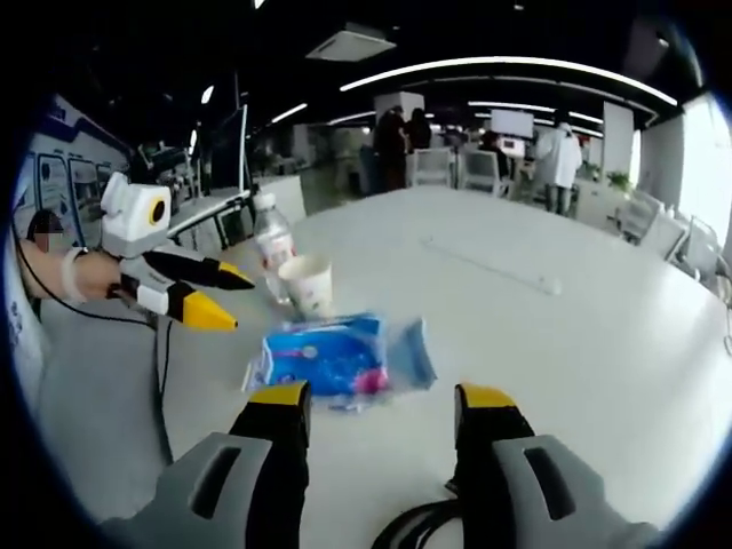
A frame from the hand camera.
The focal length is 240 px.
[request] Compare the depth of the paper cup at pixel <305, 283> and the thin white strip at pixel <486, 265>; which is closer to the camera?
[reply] The paper cup.
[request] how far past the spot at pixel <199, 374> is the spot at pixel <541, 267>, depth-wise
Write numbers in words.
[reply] Seventeen centimetres.
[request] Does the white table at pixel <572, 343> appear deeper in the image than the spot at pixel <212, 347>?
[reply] No.
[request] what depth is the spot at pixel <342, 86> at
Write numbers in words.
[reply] Three hundred eighty-nine centimetres.
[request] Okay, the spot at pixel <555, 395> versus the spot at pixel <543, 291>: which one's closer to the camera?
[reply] The spot at pixel <555, 395>.
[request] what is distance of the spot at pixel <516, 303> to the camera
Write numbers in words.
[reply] Thirty-three centimetres.
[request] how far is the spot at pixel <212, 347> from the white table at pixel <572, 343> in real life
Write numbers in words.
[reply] Fifty-two centimetres.
